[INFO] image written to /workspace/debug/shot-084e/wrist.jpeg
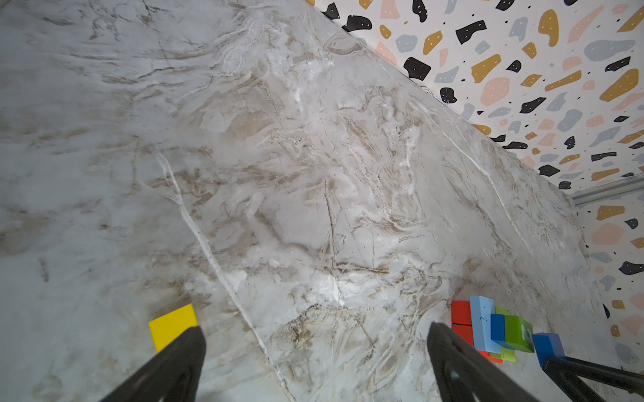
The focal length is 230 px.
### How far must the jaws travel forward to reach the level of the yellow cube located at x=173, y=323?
Along the tool axis, the yellow cube located at x=173, y=323 sits beyond the tool tip by 6.1 centimetres.

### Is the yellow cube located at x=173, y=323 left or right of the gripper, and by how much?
Laterally, the yellow cube located at x=173, y=323 lies away from the gripper tips by 11.1 centimetres left.

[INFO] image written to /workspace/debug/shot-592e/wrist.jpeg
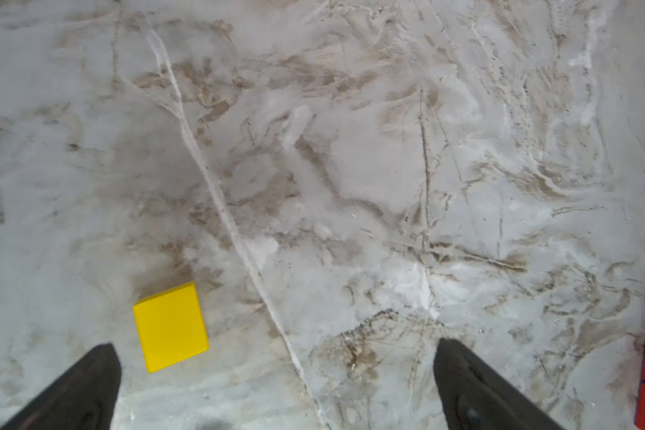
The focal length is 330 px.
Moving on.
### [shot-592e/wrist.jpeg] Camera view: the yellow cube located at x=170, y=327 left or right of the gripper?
Aligning the TCP with the yellow cube located at x=170, y=327 requires a shift to the left.

